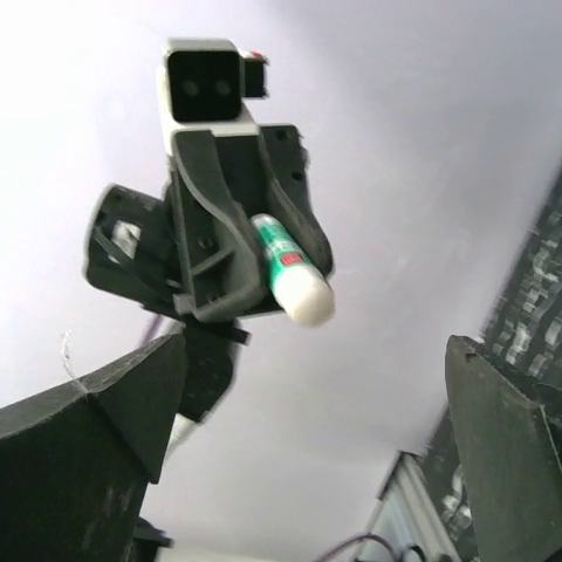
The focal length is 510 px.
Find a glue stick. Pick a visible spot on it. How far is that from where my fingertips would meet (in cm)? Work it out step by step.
Where the fingertips would meet: at (311, 346), depth ≈ 14.9 cm
Glue stick: at (297, 283), depth ≈ 17.9 cm
Ahead = object depth - fingertip depth = 17.9 - 14.9 = 3.0 cm
Right of the fingertips ≈ -0.6 cm
Down from the fingertips ≈ -1.8 cm
Straight-line distance = √(ahead² + right² + down²) = √(3.0² + (-0.6)² + (-1.8)²) = 3.5 cm
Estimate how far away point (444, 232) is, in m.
0.742
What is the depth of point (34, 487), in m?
0.074
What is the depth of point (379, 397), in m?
0.792
